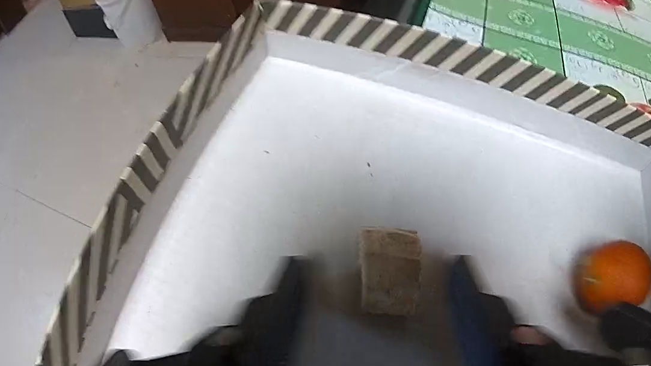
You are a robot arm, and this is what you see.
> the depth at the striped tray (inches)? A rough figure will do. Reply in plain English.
6 inches, roughly.
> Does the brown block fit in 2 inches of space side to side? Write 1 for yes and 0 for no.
1
